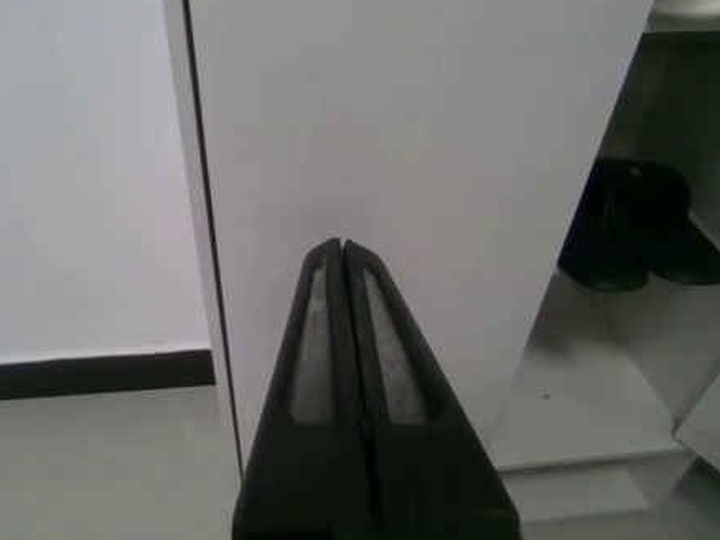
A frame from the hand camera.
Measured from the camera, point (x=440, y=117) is 28 centimeters away.
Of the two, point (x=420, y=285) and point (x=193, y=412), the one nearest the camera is point (x=420, y=285).
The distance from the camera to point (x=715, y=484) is 69 centimeters.
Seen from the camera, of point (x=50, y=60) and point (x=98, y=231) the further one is point (x=98, y=231).
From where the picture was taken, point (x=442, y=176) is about 30 centimeters away.
